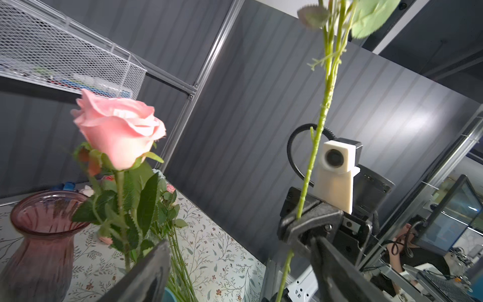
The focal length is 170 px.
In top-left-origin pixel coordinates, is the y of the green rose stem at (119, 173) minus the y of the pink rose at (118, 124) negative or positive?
positive
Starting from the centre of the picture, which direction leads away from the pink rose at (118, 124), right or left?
right
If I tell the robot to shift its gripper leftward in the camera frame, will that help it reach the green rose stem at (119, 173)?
yes
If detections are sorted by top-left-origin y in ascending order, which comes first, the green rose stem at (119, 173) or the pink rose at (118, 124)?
the pink rose
